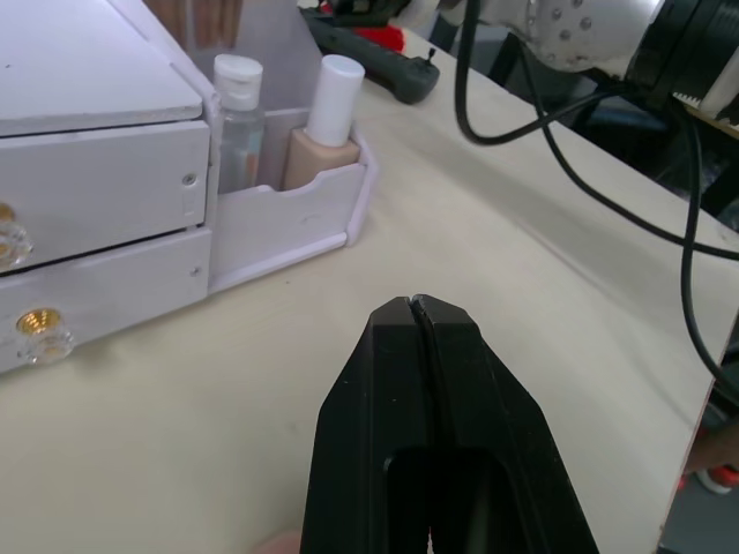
the beige bottle @ (322, 129) depth value (centimetres): 26.0
pixel (170, 317) behind pixel (23, 230) (depth) (centimetres): 8.8
distance from camera to pixel (36, 272) (centimetres): 16.6
pixel (265, 149) z distance from camera (centimetres): 25.8
